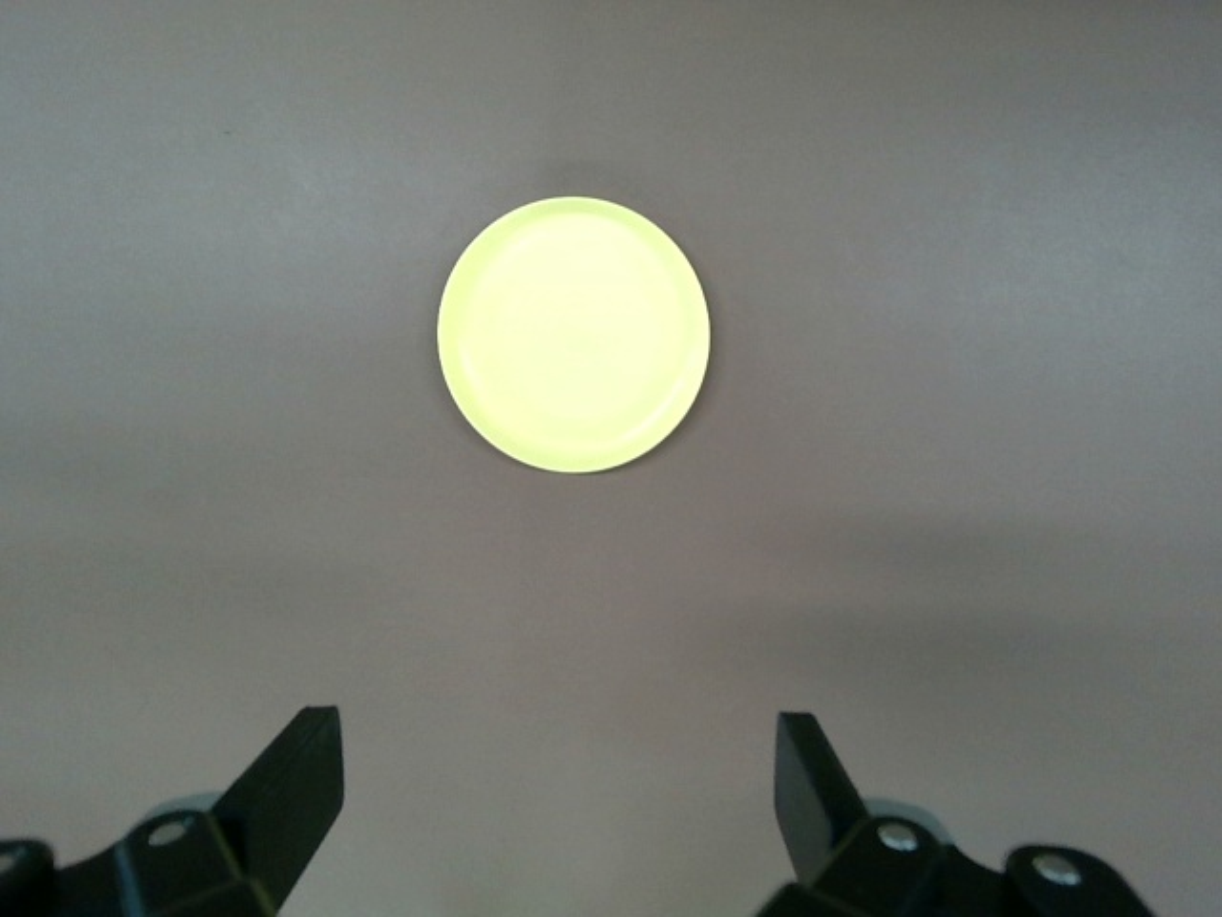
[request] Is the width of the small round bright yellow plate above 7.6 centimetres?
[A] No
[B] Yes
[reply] B
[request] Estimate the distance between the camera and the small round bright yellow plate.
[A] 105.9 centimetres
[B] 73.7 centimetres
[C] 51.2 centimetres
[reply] C
